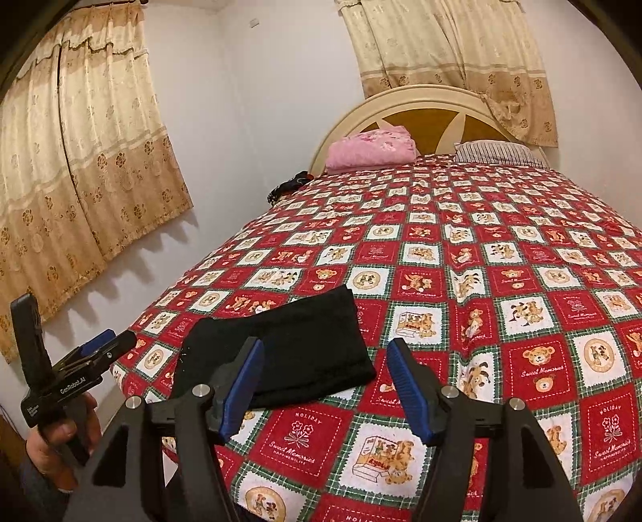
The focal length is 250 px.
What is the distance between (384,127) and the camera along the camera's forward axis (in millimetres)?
1476

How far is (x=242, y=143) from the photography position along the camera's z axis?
1.833m

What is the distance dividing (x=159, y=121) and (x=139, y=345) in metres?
1.401

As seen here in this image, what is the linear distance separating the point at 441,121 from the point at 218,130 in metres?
1.666

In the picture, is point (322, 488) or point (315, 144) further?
point (315, 144)

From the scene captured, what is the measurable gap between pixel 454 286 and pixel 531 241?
25.0 centimetres

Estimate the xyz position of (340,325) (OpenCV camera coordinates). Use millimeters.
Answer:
(20, 57, 282)

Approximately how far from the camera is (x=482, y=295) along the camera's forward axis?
0.316m

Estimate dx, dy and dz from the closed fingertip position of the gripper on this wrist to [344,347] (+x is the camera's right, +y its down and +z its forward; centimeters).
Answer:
(2.2, 3.9, 12.8)

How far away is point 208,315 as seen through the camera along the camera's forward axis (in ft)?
1.524

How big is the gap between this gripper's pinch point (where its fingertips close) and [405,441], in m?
0.157

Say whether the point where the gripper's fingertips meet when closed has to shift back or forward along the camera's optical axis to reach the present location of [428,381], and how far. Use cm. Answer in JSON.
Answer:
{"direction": "back", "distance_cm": 5.7}

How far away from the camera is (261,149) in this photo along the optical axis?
199.3cm

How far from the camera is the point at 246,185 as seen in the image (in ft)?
6.326

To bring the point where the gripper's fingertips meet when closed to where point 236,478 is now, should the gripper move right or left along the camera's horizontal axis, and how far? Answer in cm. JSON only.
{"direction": "left", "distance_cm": 9.3}

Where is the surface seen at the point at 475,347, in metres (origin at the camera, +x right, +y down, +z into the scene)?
(0.185, 0.086, 0.249)

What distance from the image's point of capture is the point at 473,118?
3.883 feet

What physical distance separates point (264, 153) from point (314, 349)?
216.9 centimetres

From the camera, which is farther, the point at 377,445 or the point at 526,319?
the point at 526,319

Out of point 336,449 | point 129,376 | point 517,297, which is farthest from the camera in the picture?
point 129,376

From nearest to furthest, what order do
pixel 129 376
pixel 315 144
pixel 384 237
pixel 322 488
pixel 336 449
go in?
pixel 322 488 → pixel 336 449 → pixel 129 376 → pixel 384 237 → pixel 315 144

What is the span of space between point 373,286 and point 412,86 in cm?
163.8

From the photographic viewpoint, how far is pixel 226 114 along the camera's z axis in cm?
161.6

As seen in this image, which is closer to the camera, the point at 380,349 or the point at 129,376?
the point at 380,349

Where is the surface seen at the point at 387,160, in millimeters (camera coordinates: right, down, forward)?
(374, -666, 1278)

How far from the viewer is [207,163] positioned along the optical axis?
153.9cm

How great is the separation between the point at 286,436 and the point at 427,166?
135.8 centimetres
